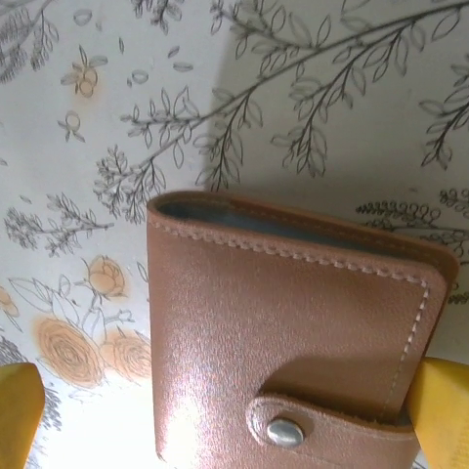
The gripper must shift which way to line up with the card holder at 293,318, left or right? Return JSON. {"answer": "right"}
